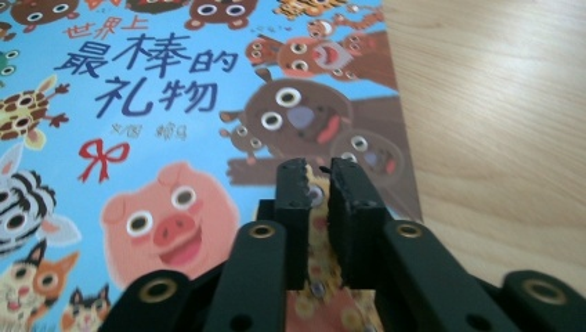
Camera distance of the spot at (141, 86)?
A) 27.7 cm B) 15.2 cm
B) 15.2 cm

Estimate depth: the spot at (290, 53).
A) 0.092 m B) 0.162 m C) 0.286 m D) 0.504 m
B) 0.162 m

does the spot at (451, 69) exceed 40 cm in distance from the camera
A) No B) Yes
A) No

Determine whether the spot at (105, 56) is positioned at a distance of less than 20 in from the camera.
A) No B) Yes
B) Yes

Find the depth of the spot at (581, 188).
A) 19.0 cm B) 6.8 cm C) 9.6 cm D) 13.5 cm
D) 13.5 cm

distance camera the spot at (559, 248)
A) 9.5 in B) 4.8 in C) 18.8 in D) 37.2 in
B) 4.8 in

